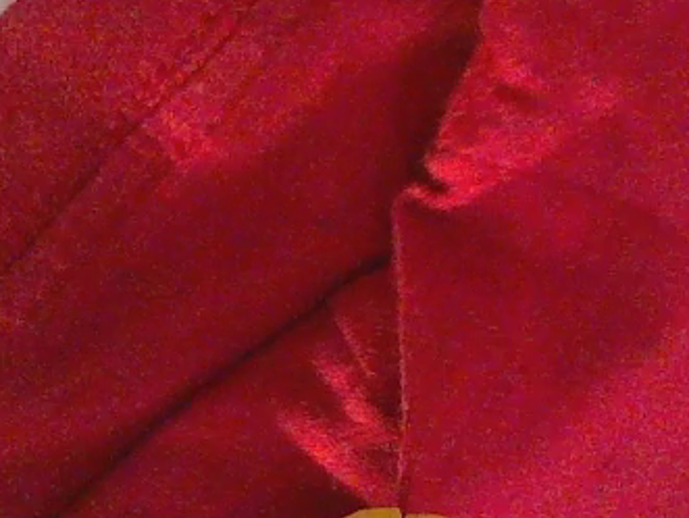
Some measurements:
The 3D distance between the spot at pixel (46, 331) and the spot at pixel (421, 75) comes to 6 centimeters.
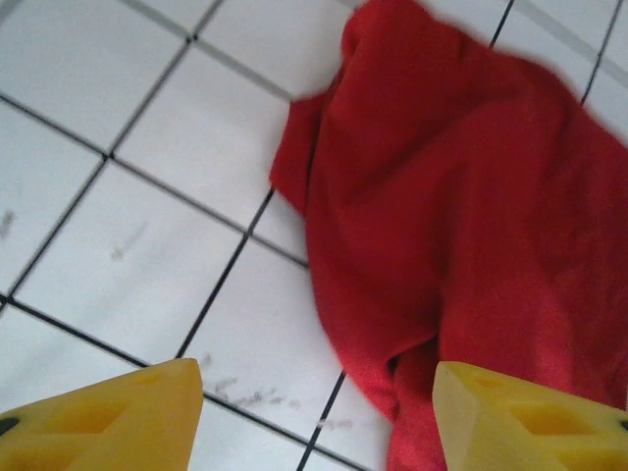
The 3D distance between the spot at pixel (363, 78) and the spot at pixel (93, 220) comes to 19 centimeters.
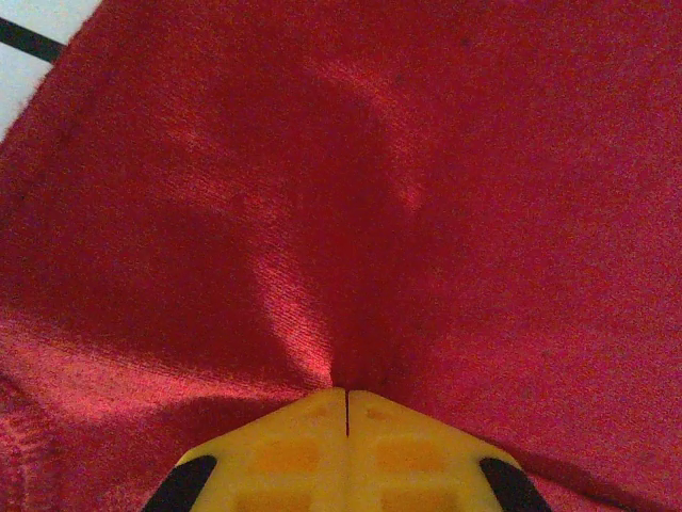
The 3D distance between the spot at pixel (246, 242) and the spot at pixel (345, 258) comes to 2 centimeters.
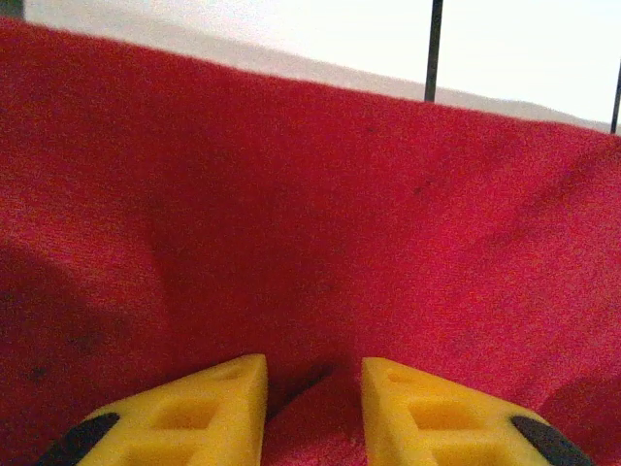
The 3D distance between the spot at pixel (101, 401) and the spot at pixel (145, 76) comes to 7 centimeters.
